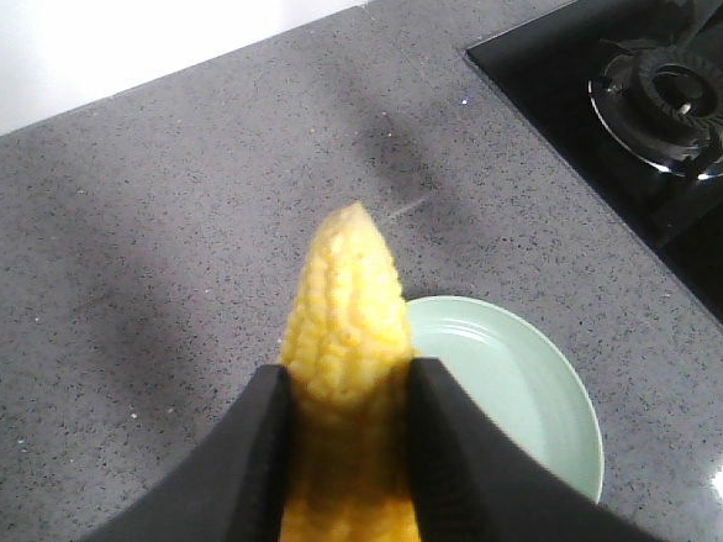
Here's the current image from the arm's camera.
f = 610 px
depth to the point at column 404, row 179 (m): 0.54
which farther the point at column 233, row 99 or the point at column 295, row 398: point at column 233, row 99
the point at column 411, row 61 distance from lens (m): 0.61
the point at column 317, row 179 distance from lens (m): 0.52
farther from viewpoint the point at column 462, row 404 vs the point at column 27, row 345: point at column 27, row 345
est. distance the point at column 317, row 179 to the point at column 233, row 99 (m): 0.11
